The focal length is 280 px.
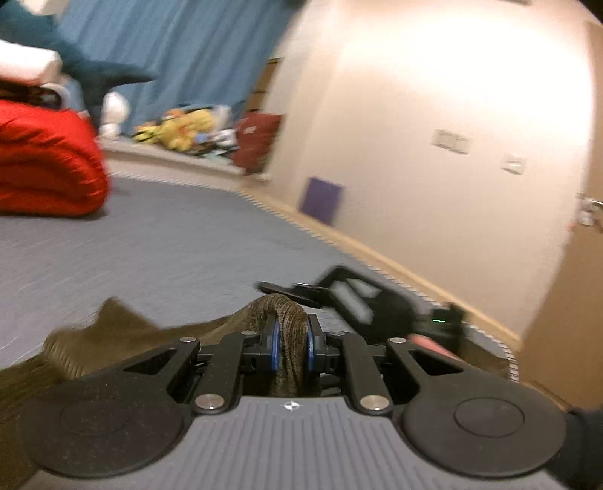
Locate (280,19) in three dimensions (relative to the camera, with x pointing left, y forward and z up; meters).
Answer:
(0.126, 1.737, 1.928)

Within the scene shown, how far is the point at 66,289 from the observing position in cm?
32.3

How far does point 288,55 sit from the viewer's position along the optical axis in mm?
1511

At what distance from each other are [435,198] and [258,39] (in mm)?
1790

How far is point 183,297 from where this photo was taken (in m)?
0.446

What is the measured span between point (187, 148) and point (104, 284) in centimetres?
116.2

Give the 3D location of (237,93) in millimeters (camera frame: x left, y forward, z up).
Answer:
(442, 1884, 1221)

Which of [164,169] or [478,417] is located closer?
[478,417]

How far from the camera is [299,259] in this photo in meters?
0.852

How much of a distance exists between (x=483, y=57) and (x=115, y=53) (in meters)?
2.109

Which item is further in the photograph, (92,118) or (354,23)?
(354,23)

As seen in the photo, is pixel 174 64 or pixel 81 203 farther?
pixel 174 64

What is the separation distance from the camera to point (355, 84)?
4.817 ft

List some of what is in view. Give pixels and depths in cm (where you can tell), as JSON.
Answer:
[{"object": "red quilt", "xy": [45, 162]}, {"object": "grey bed cover", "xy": [170, 241], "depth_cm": 63.6}, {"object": "pinched ridge", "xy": [290, 326]}, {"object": "olive corduroy pants", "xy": [124, 339]}]

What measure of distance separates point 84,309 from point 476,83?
1674 mm

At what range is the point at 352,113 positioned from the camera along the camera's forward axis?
4.898 feet

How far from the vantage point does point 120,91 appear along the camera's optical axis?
129.6 centimetres

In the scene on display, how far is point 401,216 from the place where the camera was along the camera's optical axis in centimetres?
133.3
